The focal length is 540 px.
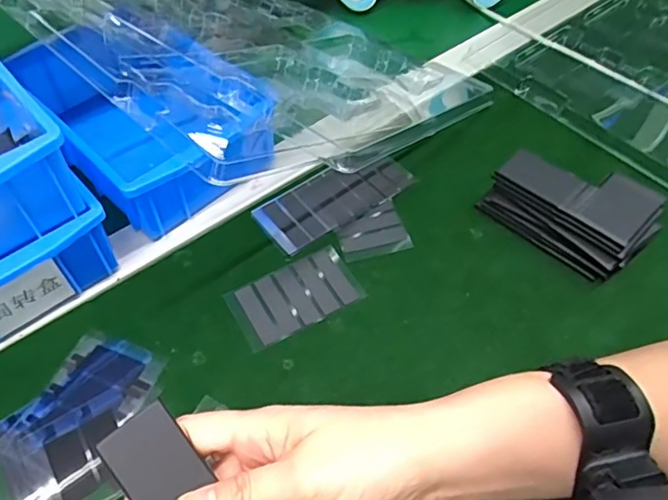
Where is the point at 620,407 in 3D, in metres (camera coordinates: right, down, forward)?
(0.126, 0.070, 0.249)

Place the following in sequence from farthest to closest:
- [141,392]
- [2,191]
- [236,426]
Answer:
[141,392], [2,191], [236,426]

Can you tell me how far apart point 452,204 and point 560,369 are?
191 millimetres

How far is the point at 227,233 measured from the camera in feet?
1.328

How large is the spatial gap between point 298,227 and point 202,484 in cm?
20.7

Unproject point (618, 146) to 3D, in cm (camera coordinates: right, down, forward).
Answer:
(23.6, -8.6, 46.9)

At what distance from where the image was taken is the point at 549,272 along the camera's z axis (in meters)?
0.391

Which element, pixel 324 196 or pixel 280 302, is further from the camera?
pixel 324 196

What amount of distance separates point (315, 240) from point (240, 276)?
0.062m

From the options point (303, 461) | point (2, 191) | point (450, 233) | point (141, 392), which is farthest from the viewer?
point (450, 233)

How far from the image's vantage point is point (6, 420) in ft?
1.037

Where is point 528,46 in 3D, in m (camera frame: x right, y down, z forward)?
(0.195, -0.205, 0.561)

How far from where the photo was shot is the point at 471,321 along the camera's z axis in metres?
0.364

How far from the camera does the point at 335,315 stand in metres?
0.362

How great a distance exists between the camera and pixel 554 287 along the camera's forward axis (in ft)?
1.257

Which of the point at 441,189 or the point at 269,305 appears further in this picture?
the point at 441,189

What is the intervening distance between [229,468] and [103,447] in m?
0.058

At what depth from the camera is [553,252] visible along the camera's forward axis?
1.294 ft

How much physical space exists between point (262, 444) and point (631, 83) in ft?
1.642

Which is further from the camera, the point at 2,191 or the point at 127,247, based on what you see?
the point at 127,247

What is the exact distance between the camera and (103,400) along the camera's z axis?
12.69 inches

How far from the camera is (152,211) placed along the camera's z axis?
36.7 cm

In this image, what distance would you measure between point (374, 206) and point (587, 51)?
0.988ft
